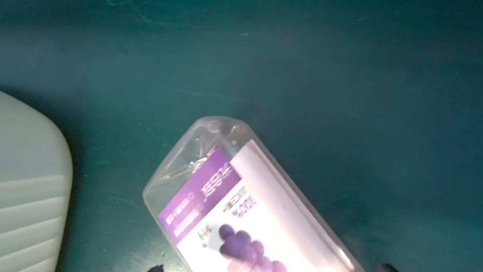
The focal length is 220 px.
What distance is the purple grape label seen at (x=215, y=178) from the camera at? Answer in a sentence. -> The camera sees the purple grape label seen at (x=215, y=178) at a depth of 10.6 centimeters.
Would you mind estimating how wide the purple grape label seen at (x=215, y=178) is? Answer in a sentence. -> The physical width of the purple grape label seen at (x=215, y=178) comes out to 1.9 centimeters.
